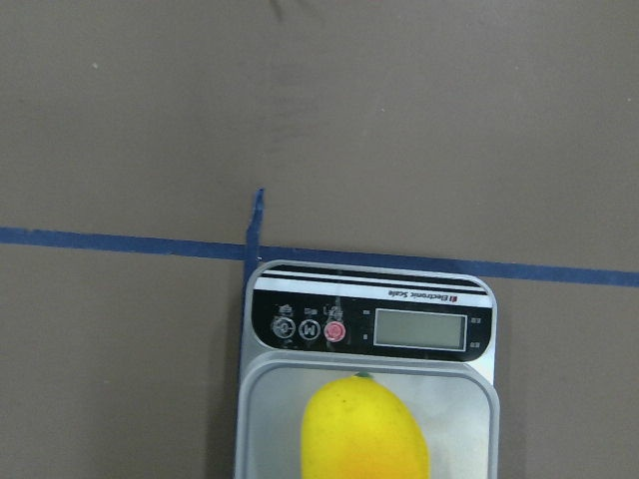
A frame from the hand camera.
Operator: How far off is the surface at (128, 120) from the surface at (139, 391)?
Robot: Around 16.5 cm.
Operator: How far off is the surface at (481, 165) from the surface at (502, 181)?
Robot: Around 1.7 cm.
Operator: How far off is the surface at (192, 130) from the surface at (206, 286)?
Robot: Around 9.7 cm.
